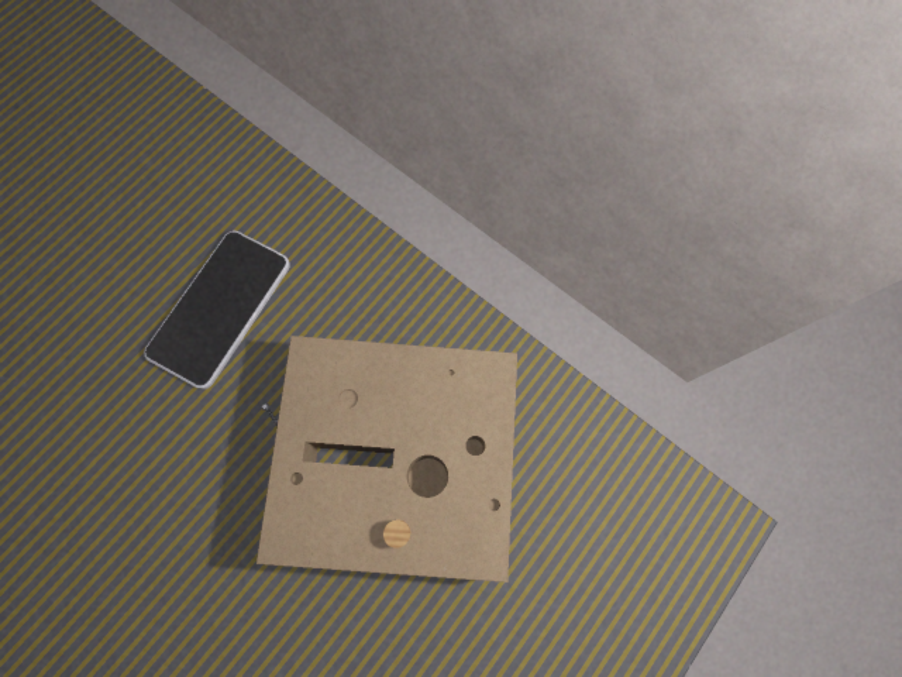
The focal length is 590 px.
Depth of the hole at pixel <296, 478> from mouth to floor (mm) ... 8 millimetres
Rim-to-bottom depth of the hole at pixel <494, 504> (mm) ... 6 millimetres
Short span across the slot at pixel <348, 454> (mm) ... 16 millimetres
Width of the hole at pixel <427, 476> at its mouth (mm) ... 33 millimetres
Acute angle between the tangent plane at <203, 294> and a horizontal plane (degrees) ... 0°
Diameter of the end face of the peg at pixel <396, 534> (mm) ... 20 millimetres
